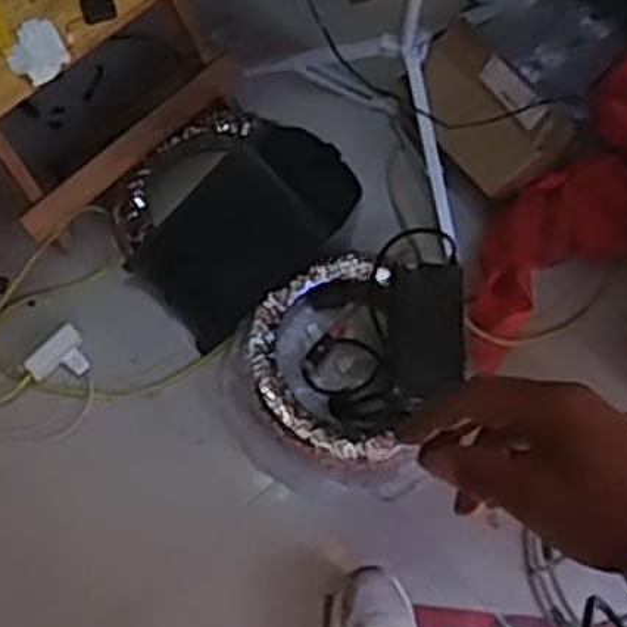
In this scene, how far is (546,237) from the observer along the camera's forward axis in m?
1.640

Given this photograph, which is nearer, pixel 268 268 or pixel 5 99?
pixel 5 99

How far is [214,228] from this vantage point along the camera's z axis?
1.597 metres

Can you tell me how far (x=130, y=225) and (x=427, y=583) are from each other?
712mm

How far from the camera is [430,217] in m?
1.626

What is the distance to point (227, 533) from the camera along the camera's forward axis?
1.471 m

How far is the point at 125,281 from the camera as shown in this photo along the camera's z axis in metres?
1.573

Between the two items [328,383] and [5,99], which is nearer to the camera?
[5,99]

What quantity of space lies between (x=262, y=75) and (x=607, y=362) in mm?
749

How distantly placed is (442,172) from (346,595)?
26.97 inches

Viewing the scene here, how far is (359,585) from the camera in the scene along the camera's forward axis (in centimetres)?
132.7

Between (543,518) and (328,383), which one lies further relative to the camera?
(328,383)

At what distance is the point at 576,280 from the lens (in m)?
1.595

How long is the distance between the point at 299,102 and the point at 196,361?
19.33 inches

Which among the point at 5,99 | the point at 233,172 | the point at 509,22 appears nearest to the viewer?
the point at 5,99

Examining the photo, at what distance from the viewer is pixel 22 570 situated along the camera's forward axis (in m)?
1.456

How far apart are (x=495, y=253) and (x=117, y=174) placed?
2.129 ft

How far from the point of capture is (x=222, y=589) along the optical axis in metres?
1.454

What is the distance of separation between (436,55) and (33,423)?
34.54 inches

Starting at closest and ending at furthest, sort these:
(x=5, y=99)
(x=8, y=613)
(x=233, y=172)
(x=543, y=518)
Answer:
(x=543, y=518), (x=5, y=99), (x=8, y=613), (x=233, y=172)

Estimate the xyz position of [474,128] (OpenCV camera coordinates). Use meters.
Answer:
(0.262, -0.302, 1.574)

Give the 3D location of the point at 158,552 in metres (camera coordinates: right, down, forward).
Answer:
(-0.232, 0.351, 1.473)

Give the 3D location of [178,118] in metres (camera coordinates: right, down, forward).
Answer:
(-0.236, -0.342, 1.662)
